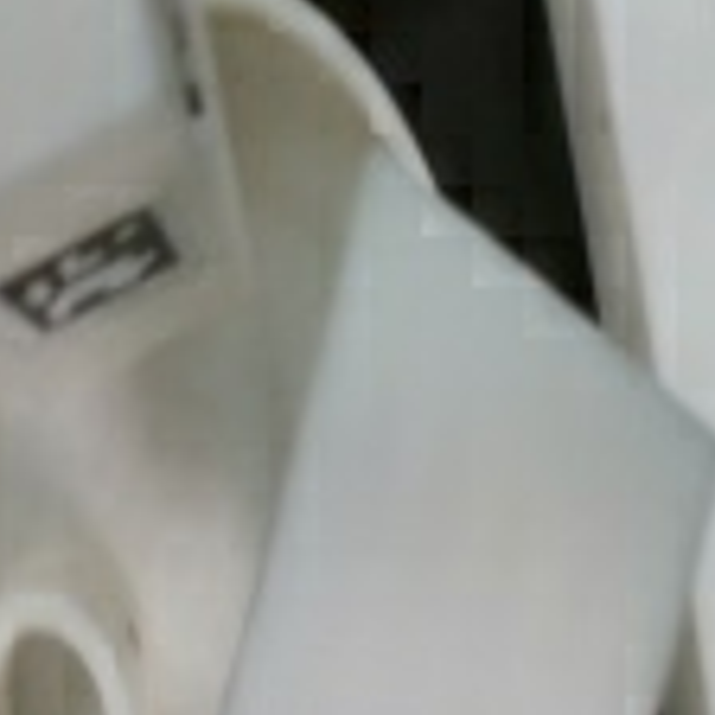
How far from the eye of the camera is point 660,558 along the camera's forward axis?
93mm

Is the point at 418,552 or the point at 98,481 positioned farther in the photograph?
the point at 98,481

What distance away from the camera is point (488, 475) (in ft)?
0.305

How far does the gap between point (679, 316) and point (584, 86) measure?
2.8 cm

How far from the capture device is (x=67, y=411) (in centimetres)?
18.4

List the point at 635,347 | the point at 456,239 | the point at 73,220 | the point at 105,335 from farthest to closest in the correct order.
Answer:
the point at 635,347 → the point at 105,335 → the point at 73,220 → the point at 456,239

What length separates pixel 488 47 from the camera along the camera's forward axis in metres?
0.190

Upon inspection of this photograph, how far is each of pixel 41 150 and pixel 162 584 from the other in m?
0.094

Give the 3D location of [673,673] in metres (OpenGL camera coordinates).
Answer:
(0.057, -0.032, -0.184)

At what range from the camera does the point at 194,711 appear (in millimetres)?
187

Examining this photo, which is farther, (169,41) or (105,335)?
(105,335)

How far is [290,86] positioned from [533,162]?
0.048 metres

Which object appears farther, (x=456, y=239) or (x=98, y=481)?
(x=98, y=481)

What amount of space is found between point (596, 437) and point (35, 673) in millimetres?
130

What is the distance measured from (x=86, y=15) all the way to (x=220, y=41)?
0.073 metres

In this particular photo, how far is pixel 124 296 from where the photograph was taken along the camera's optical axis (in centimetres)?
14.1

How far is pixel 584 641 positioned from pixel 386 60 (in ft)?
0.353

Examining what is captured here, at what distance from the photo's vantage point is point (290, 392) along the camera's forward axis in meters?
0.185

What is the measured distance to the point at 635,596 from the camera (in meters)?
0.093

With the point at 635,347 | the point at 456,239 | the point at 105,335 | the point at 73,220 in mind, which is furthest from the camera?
the point at 635,347

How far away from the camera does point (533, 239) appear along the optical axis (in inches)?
7.56

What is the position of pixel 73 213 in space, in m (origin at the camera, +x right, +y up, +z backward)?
(-0.032, 0.009, -0.112)

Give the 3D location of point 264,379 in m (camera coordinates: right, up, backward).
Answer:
(-0.017, -0.002, -0.184)
